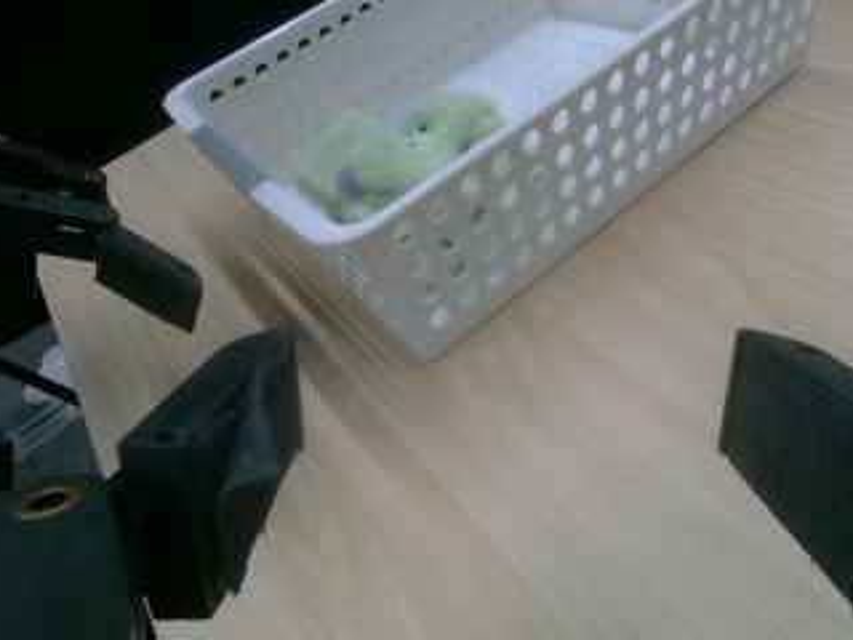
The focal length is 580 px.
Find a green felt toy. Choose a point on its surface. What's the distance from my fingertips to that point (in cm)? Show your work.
Where the fingertips would meet: at (503, 353), depth ~ 11.2 cm
Green felt toy: at (377, 156), depth ~ 26.9 cm
Forward = object depth - fingertip depth = 26.9 - 11.2 = 15.7 cm
Right of the fingertips ~ -4.6 cm
Down from the fingertips ~ -8.2 cm
Straight-line distance = sqrt(forward**2 + right**2 + down**2) = sqrt(15.7**2 + (-4.6)**2 + (-8.2)**2) = 18.3 cm
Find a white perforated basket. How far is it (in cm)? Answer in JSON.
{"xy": [617, 78], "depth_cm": 22.1}
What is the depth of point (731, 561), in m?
0.169
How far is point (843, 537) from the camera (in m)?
0.073
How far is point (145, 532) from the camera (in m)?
0.064
